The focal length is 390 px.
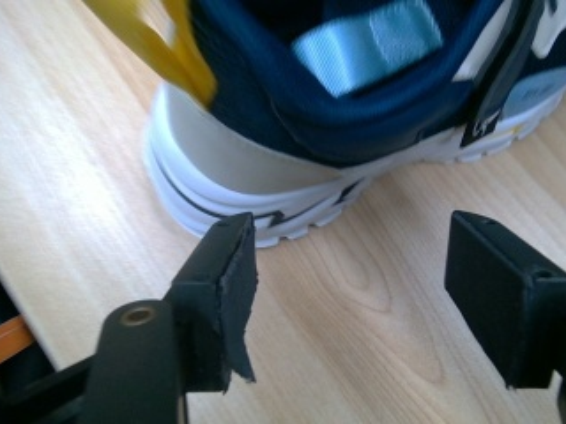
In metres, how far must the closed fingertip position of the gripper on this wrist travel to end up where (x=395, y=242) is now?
0.064

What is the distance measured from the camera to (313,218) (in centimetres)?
15.6

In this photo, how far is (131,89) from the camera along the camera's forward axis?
179 mm

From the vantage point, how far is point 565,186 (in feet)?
0.574

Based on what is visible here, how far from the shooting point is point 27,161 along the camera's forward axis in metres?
0.171

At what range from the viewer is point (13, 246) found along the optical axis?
0.534 ft

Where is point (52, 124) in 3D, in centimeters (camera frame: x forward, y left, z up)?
(17.4, 9.8, 3.8)

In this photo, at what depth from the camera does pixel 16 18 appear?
0.185 m

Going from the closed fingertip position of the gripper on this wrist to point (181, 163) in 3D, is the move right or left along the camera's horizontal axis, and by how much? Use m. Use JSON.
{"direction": "left", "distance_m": 0.054}

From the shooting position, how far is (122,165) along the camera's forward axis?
0.561ft

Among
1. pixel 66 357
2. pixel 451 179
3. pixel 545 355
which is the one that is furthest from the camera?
pixel 451 179

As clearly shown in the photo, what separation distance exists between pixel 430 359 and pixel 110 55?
0.641 feet

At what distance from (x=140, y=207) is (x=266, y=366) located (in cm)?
8.4

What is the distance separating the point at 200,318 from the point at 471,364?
0.446 ft

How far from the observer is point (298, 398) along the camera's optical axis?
6.01 inches

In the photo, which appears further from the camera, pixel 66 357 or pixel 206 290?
pixel 66 357

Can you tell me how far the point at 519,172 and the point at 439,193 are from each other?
0.043 meters

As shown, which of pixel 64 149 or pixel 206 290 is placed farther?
pixel 64 149

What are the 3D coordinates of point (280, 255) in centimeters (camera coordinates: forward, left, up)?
(16.5, 0.1, -1.8)

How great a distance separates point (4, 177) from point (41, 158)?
0.016m

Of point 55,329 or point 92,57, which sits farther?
point 92,57

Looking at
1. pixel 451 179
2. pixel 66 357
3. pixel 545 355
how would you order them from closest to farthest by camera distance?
pixel 545 355 < pixel 66 357 < pixel 451 179

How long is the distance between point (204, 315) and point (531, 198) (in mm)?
170

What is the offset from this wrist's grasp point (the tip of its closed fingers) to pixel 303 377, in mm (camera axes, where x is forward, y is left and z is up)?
(43, 11, -60)

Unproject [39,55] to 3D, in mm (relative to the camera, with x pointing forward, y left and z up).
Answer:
(181, 108, 70)

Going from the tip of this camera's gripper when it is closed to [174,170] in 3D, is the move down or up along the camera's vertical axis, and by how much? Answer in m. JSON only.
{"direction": "up", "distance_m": 0.021}

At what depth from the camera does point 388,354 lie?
0.515ft
